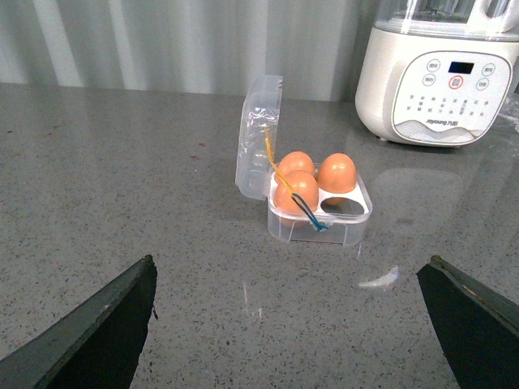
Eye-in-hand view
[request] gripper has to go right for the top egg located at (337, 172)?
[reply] yes
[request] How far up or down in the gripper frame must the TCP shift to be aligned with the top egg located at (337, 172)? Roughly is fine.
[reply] down 0.07m
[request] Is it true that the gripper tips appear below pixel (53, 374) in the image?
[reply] no
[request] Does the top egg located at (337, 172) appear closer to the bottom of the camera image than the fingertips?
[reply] no
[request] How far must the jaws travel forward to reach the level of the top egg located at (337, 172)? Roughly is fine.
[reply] roughly 0.22m
